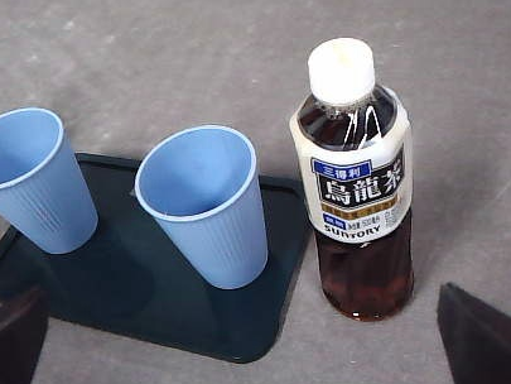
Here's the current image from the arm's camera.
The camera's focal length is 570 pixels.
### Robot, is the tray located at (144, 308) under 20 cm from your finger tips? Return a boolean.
false

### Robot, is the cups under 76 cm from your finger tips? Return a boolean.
true

